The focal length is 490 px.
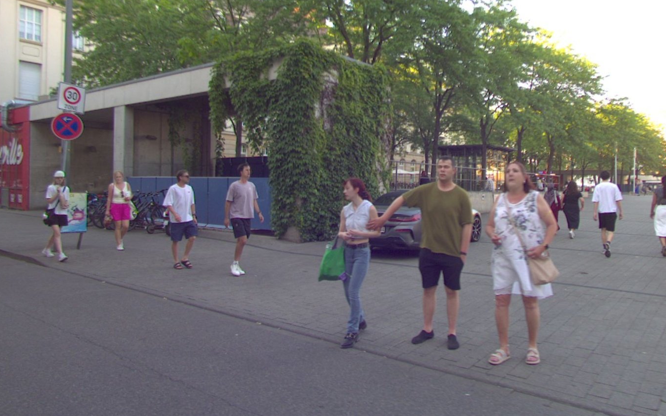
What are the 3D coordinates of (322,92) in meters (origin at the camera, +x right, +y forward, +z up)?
(-0.27, 13.06, 3.01)

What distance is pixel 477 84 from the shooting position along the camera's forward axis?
1752 centimetres

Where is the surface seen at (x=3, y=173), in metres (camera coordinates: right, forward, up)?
(-17.18, 27.34, 1.83)

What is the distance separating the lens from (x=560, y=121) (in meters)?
29.5

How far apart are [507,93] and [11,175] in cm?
2494

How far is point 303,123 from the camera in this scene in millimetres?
12510

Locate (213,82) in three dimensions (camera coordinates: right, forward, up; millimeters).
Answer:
(-3508, 14754, 3625)

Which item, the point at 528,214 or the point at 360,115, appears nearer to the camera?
the point at 528,214

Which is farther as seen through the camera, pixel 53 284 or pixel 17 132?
pixel 17 132

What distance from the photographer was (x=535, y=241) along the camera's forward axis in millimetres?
4091

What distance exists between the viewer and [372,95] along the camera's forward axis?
1465cm

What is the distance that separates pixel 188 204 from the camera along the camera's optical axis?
9703 mm

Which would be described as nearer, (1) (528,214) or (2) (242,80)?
(1) (528,214)

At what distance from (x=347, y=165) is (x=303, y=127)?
5.99 feet

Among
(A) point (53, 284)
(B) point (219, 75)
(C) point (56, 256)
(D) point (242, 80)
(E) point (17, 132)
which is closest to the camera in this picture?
(A) point (53, 284)

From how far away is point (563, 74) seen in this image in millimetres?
36866

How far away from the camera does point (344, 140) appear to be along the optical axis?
13666mm

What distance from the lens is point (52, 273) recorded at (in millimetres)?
9259

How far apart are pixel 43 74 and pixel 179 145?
33375 mm

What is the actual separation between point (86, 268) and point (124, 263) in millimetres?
627

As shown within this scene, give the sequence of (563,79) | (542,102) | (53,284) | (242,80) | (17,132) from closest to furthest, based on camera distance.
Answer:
(53,284), (242,80), (17,132), (542,102), (563,79)

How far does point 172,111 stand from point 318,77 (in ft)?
25.2

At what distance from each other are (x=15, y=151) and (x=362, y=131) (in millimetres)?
20512
